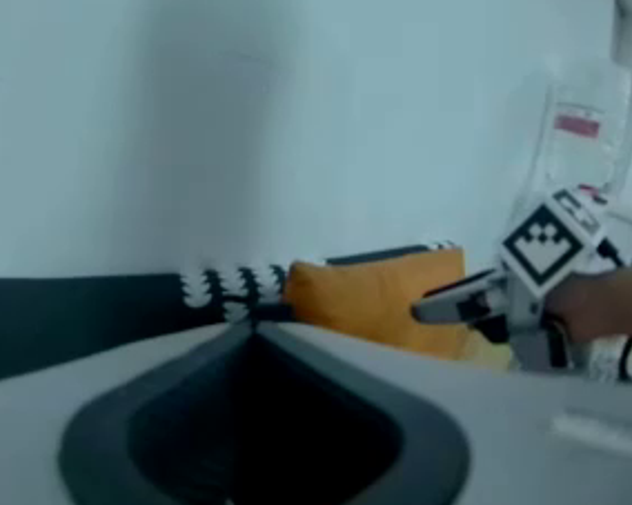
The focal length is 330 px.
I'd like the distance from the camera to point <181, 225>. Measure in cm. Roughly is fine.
55cm or so.

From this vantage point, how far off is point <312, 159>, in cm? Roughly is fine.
Roughly 65cm from the viewpoint.

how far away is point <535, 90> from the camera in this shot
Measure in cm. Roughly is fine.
Estimated at 104cm.

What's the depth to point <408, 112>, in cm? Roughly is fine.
Maybe 73cm.

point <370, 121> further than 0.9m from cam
No

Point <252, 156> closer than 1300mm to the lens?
Yes

